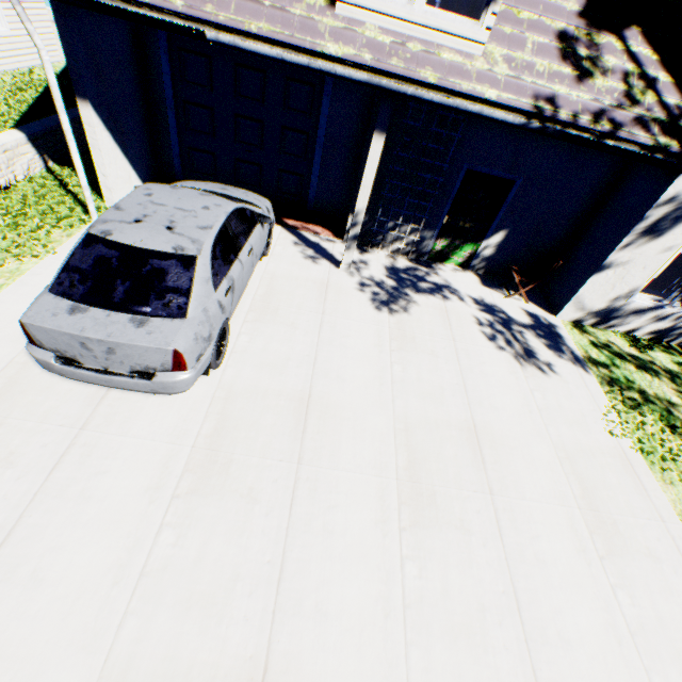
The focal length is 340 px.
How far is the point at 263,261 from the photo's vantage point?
6.89 meters

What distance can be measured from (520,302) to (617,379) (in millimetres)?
2417

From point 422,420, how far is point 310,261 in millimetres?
4076

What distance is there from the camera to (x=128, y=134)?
7031 mm

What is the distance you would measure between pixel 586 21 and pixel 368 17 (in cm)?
338

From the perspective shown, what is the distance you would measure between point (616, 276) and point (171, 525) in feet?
28.5

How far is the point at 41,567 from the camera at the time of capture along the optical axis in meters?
3.00

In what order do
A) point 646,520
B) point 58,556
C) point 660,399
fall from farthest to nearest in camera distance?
point 660,399
point 646,520
point 58,556

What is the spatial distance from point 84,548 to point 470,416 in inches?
192

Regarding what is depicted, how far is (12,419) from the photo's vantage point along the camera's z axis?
381 cm

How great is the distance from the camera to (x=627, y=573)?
404cm

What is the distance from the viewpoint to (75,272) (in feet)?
12.4

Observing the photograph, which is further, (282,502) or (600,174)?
(600,174)

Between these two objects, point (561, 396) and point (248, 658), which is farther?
point (561, 396)

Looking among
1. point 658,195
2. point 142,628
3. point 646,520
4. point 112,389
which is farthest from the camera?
point 658,195

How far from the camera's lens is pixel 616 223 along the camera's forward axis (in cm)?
659

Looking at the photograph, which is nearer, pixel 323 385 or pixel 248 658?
pixel 248 658

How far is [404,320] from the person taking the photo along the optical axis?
257 inches

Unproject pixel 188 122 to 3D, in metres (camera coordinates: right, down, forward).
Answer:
(-3.47, -4.97, 7.74)

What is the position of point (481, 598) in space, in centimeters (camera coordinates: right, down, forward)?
(146, 268, 355)

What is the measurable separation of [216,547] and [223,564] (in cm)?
17

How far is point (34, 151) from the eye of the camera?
23.6 feet

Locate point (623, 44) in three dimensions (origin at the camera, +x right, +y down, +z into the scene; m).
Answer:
(4.29, -4.50, 5.17)
